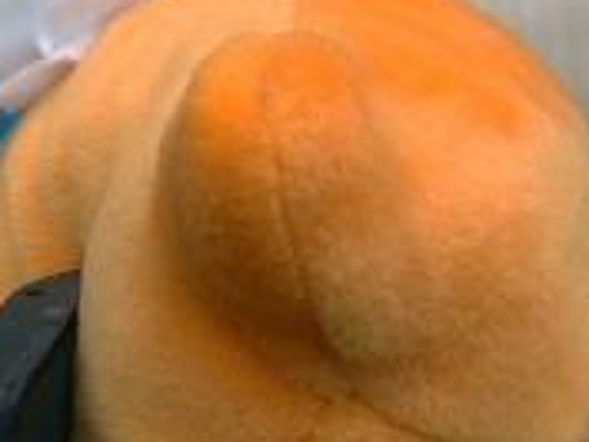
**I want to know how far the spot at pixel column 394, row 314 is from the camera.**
62 mm.

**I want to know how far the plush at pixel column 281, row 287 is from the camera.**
61 mm.

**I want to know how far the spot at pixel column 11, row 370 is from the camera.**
65 mm.

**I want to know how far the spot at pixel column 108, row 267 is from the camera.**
72 mm.

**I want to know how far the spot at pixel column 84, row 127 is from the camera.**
84 mm.

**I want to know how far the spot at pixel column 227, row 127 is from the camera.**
60 mm.

